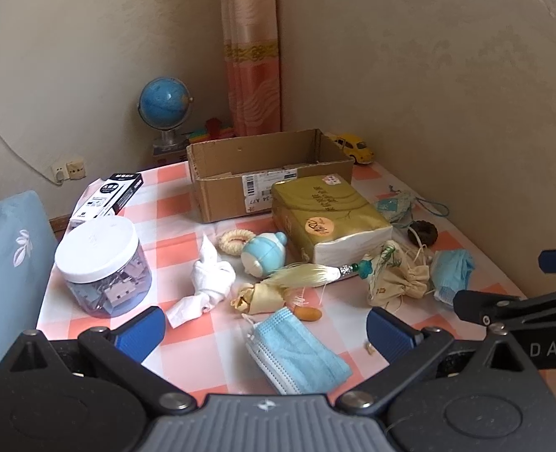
In this image, the depth of the spot at pixel column 328, row 125 is roughly 74.5 cm.
The range from the camera to the spot at pixel column 326, row 105 is 73.1 cm.
Along the camera's viewing axis, the spot at pixel column 237, row 10 is 76.9 cm out.
When the spot at pixel column 186, row 193 and the spot at pixel column 269, row 122 are compared by camera distance, the farther is the spot at pixel column 269, row 122.
Measured from the camera, the spot at pixel column 399, row 185 is 50.9 cm away.
From the look of it, the spot at pixel column 15, row 263 is 59.2 cm from the camera.
The spot at pixel column 269, row 122 and the spot at pixel column 328, row 125 are 33.4 cm apart.
